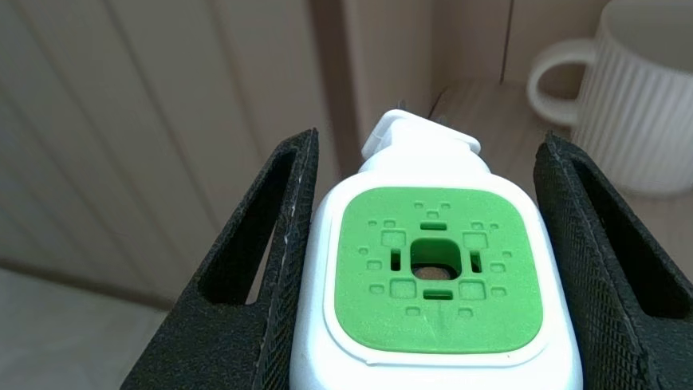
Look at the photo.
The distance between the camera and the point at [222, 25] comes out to twenty-one inches.
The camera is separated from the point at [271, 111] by twenty-four inches.
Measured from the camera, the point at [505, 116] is fifteen inches away.
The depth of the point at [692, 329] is three inches.
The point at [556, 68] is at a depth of thirteen inches.
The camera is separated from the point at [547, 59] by twelve inches.
